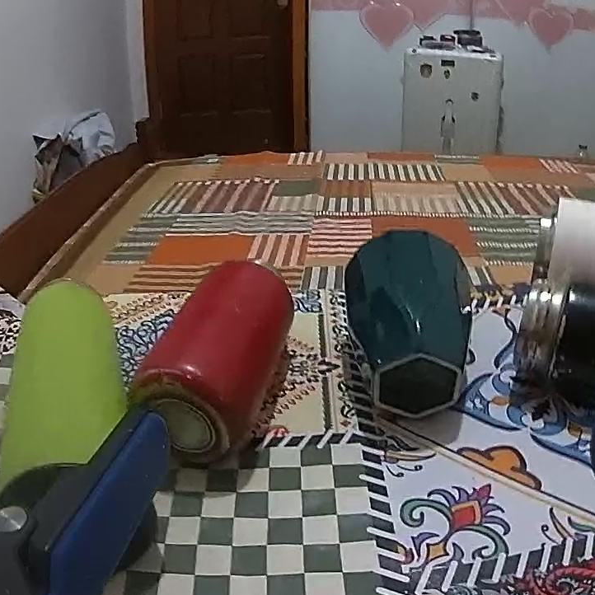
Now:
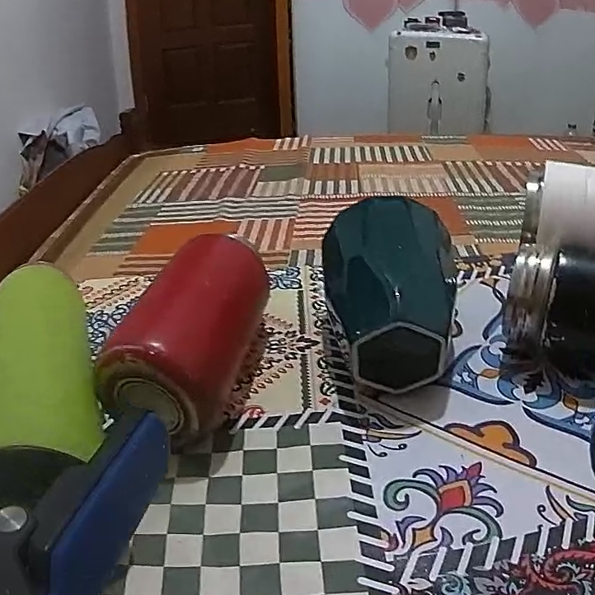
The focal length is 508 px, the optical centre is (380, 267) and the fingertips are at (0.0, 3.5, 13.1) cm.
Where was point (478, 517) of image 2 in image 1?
[487, 534]
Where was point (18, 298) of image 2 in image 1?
[49, 314]
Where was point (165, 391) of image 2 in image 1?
[198, 411]
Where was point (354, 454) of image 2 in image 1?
[373, 474]
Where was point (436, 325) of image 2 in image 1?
[452, 355]
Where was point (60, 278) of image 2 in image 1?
[90, 295]
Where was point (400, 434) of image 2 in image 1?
[416, 456]
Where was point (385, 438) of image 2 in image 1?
[402, 459]
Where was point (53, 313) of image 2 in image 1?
[85, 330]
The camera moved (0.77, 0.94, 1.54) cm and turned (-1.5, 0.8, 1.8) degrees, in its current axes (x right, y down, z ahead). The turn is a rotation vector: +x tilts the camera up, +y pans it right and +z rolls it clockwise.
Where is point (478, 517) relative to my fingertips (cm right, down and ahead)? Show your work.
Match in image 1: (487, 534)
Lens distortion: too large to triangulate
Depth ~ 17.5 cm
Right of the camera ~ 3.8 cm
Down from the camera ~ 9.6 cm
From the fingertips = (right, down, depth) - fingertips = (3.8, 9.6, 17.5) - (0.0, 3.5, 13.1) = (3.8, 6.1, 4.4) cm
Between the fingers? no
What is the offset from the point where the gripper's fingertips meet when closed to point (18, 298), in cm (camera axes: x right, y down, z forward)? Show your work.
Match in image 1: (49, 314)
Lens distortion: too large to triangulate
Depth ~ 20.9 cm
Right of the camera ~ -18.4 cm
Down from the camera ~ 1.6 cm
From the fingertips = (right, down, depth) - fingertips = (-18.4, 1.6, 20.9) - (0.0, 3.5, 13.1) = (-18.4, -1.9, 7.8) cm
Between the fingers? no
